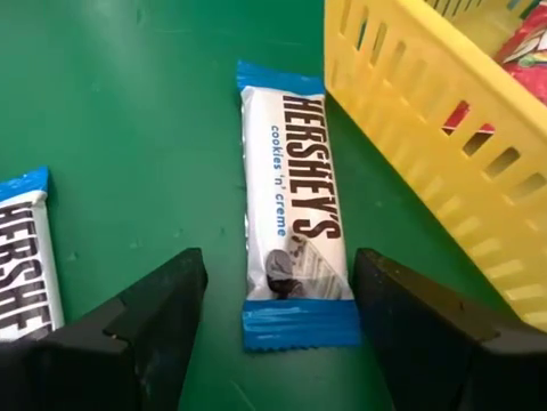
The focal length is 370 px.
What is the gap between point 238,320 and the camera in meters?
0.099

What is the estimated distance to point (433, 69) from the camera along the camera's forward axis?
9.4cm

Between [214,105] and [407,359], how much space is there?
94 mm

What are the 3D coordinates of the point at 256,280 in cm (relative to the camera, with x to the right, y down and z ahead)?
(-0.5, 2.0, 10.1)

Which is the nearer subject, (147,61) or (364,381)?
(364,381)

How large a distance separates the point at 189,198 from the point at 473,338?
80 millimetres

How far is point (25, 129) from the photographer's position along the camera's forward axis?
11.6 cm

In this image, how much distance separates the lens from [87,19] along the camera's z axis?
13.7 cm

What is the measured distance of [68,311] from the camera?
9.6cm

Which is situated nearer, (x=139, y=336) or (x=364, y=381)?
(x=139, y=336)

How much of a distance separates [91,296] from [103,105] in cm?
6.4

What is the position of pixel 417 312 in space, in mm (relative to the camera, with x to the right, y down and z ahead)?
(29, 22, 77)

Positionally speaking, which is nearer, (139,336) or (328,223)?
(139,336)

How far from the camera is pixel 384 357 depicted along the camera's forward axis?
9.5 centimetres

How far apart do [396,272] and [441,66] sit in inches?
1.97

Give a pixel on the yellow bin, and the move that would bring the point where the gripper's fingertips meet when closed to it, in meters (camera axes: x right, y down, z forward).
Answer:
(429, 127), offset (0.040, -0.040, -0.005)

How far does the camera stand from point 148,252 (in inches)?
4.07

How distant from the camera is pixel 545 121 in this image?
79 mm
